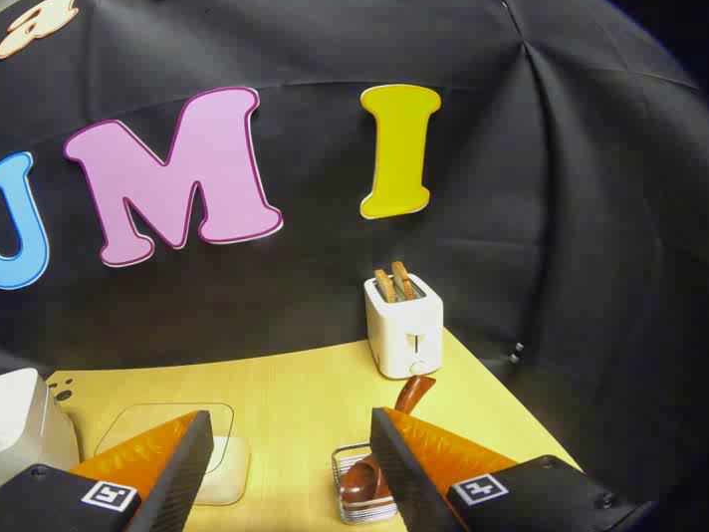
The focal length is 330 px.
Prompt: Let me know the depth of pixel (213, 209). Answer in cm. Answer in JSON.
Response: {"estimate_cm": 50.8}

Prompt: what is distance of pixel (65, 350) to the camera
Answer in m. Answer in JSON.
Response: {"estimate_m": 0.535}

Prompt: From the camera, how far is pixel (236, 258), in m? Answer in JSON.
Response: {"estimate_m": 0.573}

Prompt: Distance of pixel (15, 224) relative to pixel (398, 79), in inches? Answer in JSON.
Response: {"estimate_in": 32.4}

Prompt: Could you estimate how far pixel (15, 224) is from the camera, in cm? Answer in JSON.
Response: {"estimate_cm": 36.0}

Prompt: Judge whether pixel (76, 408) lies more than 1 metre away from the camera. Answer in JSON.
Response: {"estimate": false}

